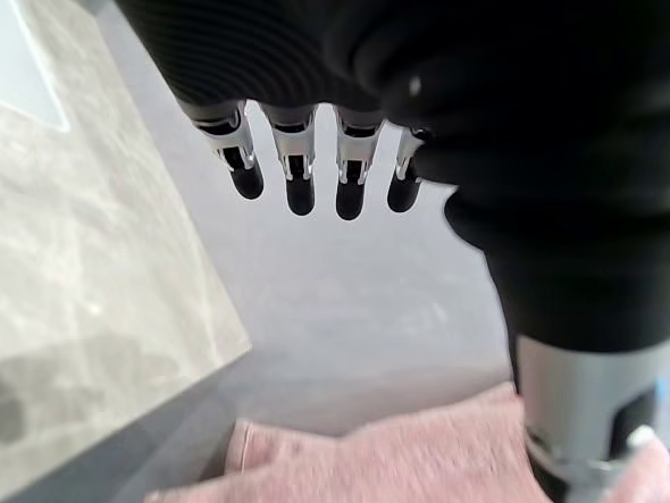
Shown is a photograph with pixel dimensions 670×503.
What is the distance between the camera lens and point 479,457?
25.2 centimetres

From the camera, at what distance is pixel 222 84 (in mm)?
86

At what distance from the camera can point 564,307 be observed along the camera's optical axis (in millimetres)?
55

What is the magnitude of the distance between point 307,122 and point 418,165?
0.072m

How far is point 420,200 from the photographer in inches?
15.98

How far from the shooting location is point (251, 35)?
69 mm

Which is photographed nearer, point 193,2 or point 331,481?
point 193,2

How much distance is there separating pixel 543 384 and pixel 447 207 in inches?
1.45

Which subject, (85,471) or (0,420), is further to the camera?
(85,471)

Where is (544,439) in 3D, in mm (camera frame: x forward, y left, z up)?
(69, -41, -37)

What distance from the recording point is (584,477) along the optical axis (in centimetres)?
6.8

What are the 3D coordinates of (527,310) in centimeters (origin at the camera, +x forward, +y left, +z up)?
(6.0, -3.2, -1.0)

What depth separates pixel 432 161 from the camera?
0.209ft

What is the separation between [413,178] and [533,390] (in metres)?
0.103

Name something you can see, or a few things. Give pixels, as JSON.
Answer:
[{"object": "towel", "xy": [418, 469]}]

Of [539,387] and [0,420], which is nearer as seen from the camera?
[539,387]

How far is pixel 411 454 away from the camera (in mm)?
259

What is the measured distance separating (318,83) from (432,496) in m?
0.273
